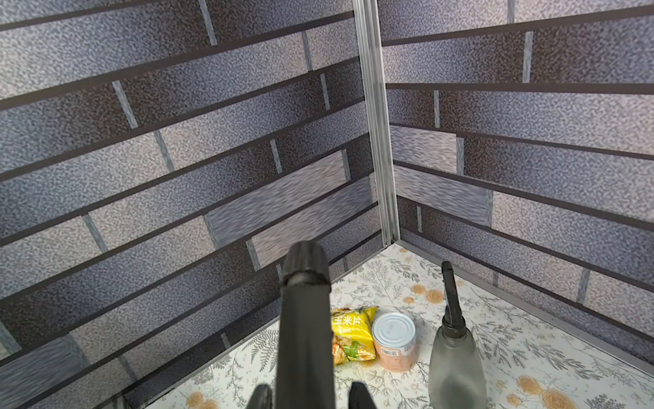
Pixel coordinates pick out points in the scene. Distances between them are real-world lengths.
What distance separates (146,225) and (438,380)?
537 mm

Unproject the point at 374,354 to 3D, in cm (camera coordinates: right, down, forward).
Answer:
(8.1, 24.7, 59.5)

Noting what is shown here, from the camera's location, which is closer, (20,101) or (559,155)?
(20,101)

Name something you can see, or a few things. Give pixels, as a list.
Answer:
- nozzle [303,324]

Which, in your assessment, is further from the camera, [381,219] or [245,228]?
[381,219]

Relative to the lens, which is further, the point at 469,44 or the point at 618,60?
the point at 469,44

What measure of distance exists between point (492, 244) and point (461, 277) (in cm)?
10.1

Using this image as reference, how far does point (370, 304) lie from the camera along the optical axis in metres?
0.747

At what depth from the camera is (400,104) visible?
2.573ft

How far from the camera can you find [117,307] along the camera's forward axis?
1.953 feet

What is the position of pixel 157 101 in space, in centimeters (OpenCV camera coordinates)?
(-28.5, -15.9, 55.0)

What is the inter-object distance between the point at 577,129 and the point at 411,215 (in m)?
0.418

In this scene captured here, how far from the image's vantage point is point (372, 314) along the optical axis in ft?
2.189

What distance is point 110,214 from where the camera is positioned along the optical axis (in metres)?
0.551

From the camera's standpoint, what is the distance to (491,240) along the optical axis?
28.65 inches

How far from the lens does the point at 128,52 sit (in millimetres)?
509

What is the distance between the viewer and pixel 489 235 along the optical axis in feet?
2.388

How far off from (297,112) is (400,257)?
1.386 feet
